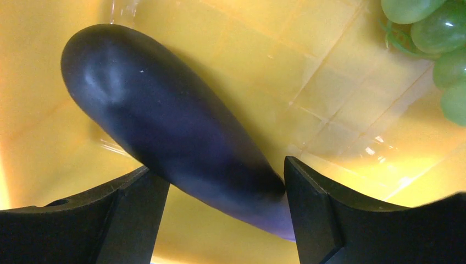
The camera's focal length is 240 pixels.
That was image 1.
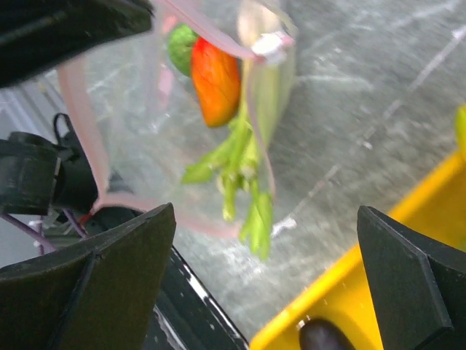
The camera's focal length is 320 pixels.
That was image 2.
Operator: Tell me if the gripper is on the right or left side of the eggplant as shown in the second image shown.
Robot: left
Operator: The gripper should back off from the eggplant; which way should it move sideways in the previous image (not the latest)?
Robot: right
